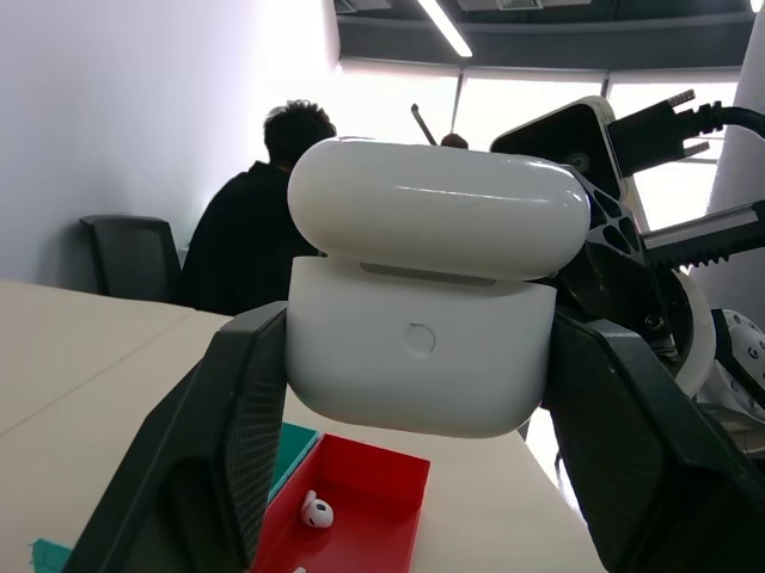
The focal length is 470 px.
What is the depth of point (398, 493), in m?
0.321
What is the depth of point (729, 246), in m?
0.133
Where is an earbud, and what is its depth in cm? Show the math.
Pixel: (317, 513)
Endpoints: (301, 509), (331, 509)
Size in the image = 331 - 301 = 30 px
Actual size ~ 1.8 cm
Distance = focal length * actual size / size in the image = 470 * 1.8 / 30 = 28.2 cm
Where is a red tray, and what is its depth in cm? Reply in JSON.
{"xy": [373, 486], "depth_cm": 32.4}
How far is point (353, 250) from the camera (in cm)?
8.3
